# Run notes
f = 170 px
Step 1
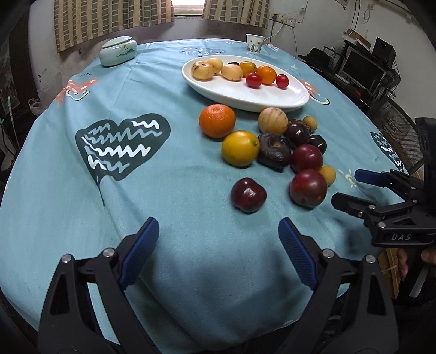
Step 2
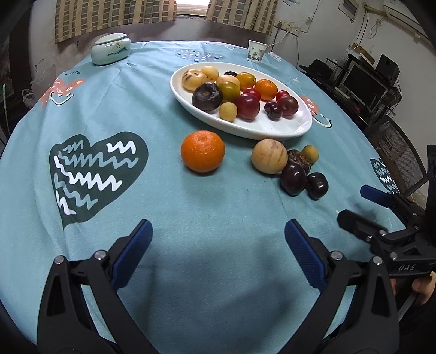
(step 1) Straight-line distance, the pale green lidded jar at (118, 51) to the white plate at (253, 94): 44.7cm.
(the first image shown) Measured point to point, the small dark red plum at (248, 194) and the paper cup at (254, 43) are 63.1cm apart.
